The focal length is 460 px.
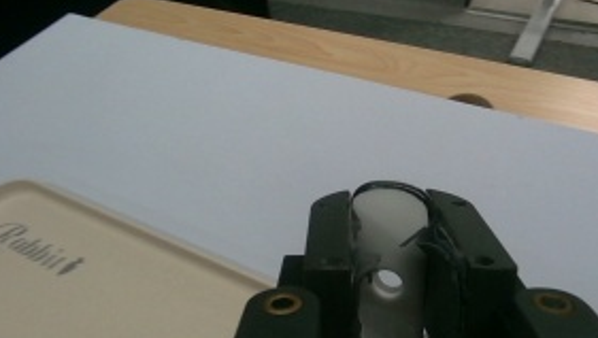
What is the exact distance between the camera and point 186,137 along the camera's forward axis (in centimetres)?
45.3

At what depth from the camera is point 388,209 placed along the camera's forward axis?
0.113 meters

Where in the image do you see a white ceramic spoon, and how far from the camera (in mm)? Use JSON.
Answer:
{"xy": [388, 309], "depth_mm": 93}

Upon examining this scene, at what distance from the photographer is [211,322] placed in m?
0.311

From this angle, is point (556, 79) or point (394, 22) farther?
point (394, 22)

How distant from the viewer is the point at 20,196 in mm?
432

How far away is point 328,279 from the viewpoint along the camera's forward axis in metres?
0.076

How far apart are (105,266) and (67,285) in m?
0.029

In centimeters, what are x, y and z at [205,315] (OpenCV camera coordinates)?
(-6.3, 10.0, 31.5)

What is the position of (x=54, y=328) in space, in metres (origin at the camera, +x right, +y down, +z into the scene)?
(-0.169, 0.112, 0.332)

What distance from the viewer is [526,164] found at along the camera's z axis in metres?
0.355

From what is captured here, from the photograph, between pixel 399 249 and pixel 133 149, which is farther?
pixel 133 149

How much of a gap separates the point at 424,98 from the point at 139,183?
268 mm

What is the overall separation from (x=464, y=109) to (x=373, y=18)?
140.0cm

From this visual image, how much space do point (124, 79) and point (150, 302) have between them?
29.2 cm

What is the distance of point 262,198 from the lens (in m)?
0.382

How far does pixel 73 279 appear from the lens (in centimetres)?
35.7

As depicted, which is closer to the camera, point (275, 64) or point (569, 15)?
point (275, 64)
